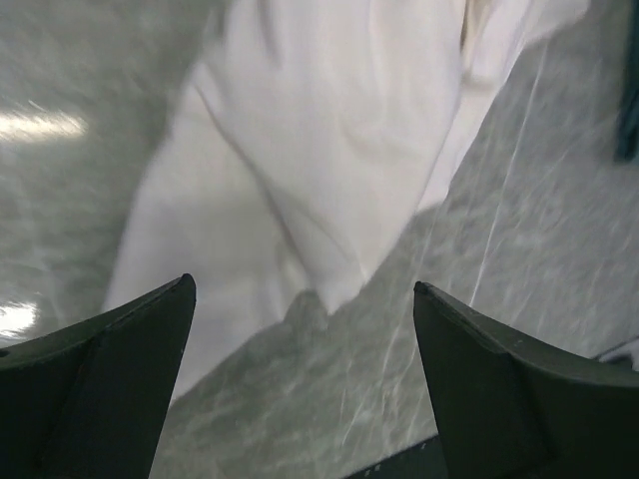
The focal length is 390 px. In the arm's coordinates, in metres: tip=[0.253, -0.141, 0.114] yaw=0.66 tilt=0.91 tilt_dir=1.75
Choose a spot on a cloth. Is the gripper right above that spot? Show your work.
Cloth: pixel (329, 115)
Spot straight below the gripper: (221, 253)
Offset right in the picture ≈ 0.059 m
Offset up in the picture ≈ 0.084 m
Picture right, in the arm's axes = (cos(yaw), sin(yaw)) = (cos(0.66), sin(0.66)) = (0.790, 0.613)
Picture up, in the arm's axes = (-sin(yaw), cos(yaw)) = (-0.613, 0.790)
Move = offset right * picture right + offset up * picture up = 0.059 * (0.790, 0.613) + 0.084 * (-0.613, 0.790) = (-0.005, 0.103) m
New position = tip + move = (0.253, -0.141) + (-0.005, 0.103) = (0.248, -0.038) m
Distance to move = sqrt((-0.005)^2 + 0.103^2) = 0.103 m
Lined up (within 0.02 m)? 0.103 >= 0.02, so no
